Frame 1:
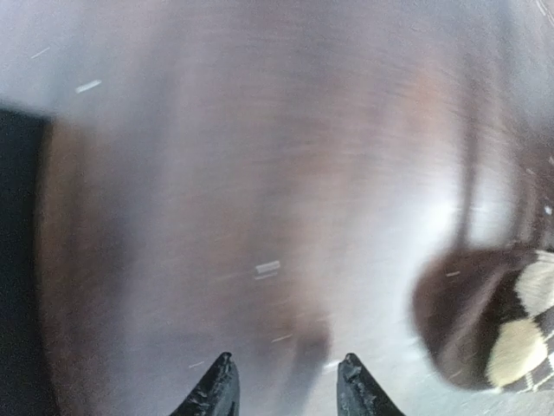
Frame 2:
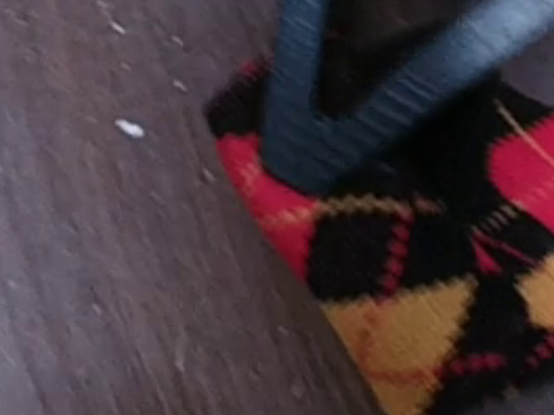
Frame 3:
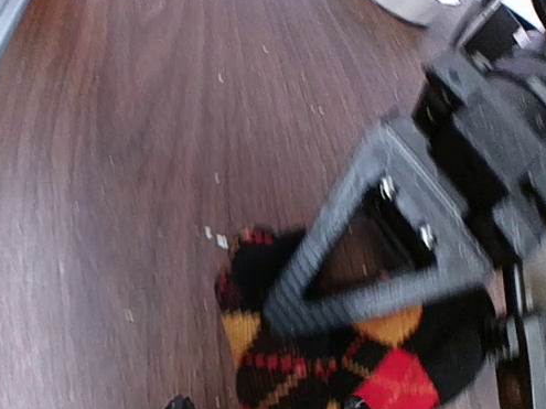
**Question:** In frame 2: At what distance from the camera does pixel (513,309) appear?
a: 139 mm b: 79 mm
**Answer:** a: 139 mm

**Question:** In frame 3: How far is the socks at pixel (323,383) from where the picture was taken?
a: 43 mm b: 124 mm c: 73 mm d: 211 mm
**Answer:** b: 124 mm

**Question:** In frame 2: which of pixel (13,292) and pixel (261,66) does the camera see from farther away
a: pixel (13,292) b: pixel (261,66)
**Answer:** b: pixel (261,66)

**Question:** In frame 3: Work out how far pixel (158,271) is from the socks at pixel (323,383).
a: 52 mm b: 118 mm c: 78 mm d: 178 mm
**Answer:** c: 78 mm

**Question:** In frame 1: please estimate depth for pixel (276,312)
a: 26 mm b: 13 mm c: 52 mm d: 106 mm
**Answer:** d: 106 mm

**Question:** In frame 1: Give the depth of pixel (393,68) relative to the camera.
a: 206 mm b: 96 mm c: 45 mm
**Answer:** b: 96 mm

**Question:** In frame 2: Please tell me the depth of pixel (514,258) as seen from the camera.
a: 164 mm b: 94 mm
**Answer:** a: 164 mm

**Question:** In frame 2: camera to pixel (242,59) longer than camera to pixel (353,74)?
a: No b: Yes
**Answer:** b: Yes

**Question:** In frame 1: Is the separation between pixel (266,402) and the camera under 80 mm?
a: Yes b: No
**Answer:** b: No

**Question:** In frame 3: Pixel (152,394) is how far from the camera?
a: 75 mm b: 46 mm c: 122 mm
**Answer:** c: 122 mm

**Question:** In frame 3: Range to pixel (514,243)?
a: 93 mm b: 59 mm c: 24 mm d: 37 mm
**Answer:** a: 93 mm

